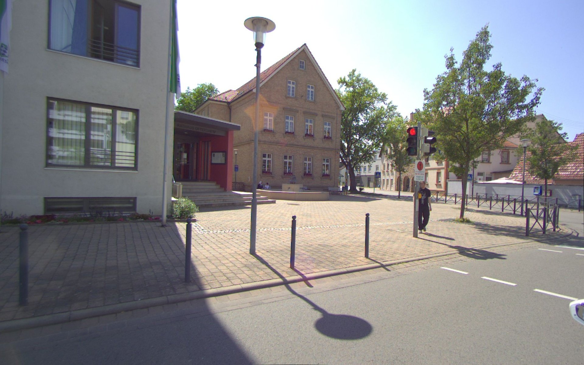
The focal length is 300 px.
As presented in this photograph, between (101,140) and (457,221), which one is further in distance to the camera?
(457,221)

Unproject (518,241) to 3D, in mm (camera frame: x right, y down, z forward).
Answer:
(6363, 1559, 8488)

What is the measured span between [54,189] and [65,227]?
2.19 m

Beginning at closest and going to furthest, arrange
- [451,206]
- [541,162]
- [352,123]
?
[451,206], [541,162], [352,123]

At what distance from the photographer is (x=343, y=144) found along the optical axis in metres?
46.7

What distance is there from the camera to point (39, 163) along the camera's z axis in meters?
8.53

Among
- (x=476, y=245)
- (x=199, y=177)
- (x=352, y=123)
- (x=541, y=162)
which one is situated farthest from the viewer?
(x=352, y=123)

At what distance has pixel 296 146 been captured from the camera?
107 ft

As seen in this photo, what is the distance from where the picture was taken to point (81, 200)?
30.1 ft

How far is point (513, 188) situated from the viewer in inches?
1270

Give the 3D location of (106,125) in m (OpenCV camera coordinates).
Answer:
(-6.11, -1.85, 9.77)

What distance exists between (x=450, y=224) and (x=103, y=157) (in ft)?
41.4

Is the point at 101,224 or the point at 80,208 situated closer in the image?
the point at 101,224

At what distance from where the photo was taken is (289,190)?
865 inches

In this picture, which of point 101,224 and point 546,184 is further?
point 546,184

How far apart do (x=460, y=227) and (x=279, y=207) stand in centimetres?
755

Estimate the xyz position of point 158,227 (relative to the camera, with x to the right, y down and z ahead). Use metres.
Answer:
(-3.60, 1.09, 7.95)

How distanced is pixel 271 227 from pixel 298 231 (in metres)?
0.99

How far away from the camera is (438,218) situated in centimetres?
1325

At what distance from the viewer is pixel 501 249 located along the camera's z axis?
7420mm

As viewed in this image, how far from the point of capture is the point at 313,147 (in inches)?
1324

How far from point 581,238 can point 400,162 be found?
23.8 meters

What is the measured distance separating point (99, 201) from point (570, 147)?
3770 centimetres
